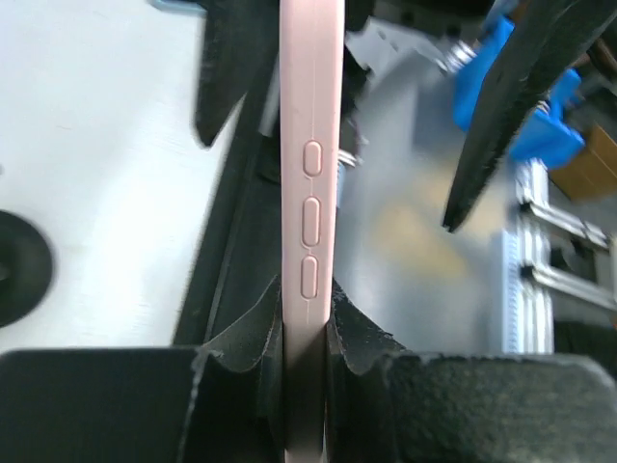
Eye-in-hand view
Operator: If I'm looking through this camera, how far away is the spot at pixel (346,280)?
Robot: approximately 0.509m
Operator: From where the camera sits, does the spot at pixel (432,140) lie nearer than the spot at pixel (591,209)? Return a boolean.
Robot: true
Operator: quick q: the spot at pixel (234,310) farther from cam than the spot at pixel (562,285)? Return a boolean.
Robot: false
